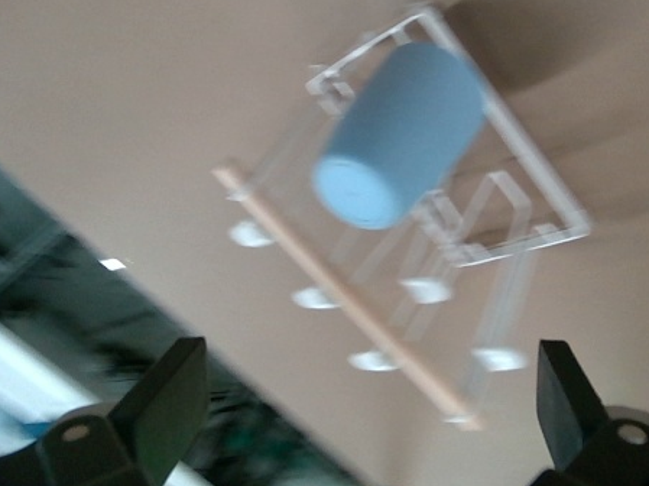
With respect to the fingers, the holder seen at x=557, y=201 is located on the right.
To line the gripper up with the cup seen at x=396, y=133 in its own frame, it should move 0.4 centimeters right and 6.4 centimeters up.
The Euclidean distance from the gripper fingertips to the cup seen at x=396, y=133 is 15.7 centimeters.
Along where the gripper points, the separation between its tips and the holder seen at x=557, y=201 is 30.1 centimeters.
